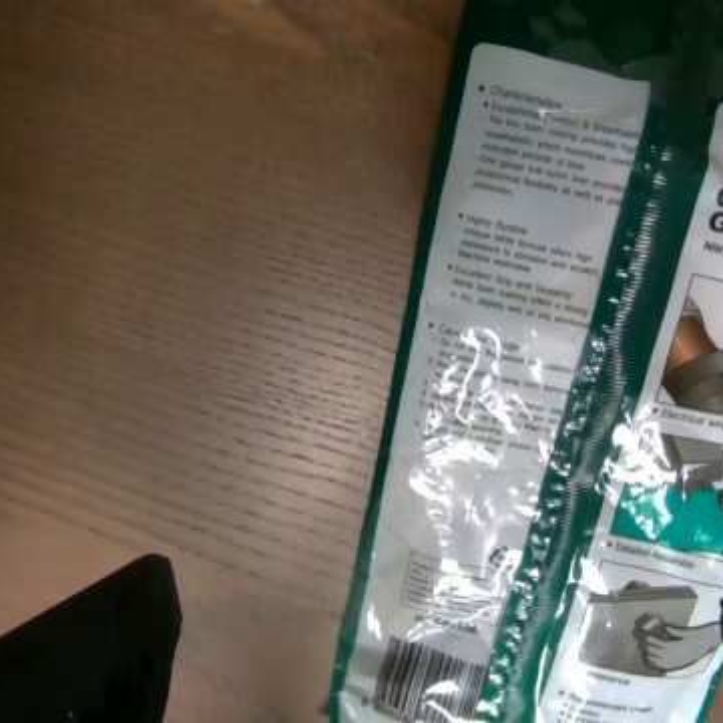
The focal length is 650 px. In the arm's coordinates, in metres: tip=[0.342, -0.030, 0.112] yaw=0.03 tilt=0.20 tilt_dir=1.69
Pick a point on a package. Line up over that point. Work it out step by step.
Package: at (689, 143)
Going straight down, the gripper lands at: (451, 383)
Error right in the image ≈ 0.065 m
Error up in the image ≈ 0.070 m
Image right, in the arm's axes = (cos(yaw), sin(yaw)) = (cos(0.03), sin(0.03)) = (1.000, 0.030)
Image up, in the arm's axes = (-sin(yaw), cos(yaw)) = (-0.030, 1.000)
Move = error right × image right + error up × image up = 0.065 × (1.000, 0.030) + 0.070 × (-0.030, 1.000) = (0.063, 0.072) m
Target = tip + move = (0.342, -0.030) + (0.063, 0.072) = (0.405, 0.042) m
Length of the move = √(0.063² + 0.072²) = 0.096 m
Lined up to begin with (within 0.02 m)? 0.096 ≥ 0.02, so no
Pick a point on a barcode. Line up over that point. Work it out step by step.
Barcode: at (430, 683)
Going straight down, the gripper lands at: (451, 383)
Error right in the image ≈ -0.006 m
Error up in the image ≈ -0.111 m
Image right, in the arm's axes = (cos(yaw), sin(yaw)) = (cos(0.03), sin(0.03)) = (1.000, 0.030)
Image up, in the arm's axes = (-sin(yaw), cos(yaw)) = (-0.030, 1.000)
Move = error right × image right + error up × image up = -0.006 × (1.000, 0.030) + (-0.111) × (-0.030, 1.000) = (-0.003, -0.111) m
Target = tip + move = (0.342, -0.030) + (-0.003, -0.111) = (0.339, -0.141) m
Length of the move = √((-0.003)² + (-0.111)²) = 0.111 m
Lined up to begin with (within 0.02 m)? 0.111 ≥ 0.02, so no
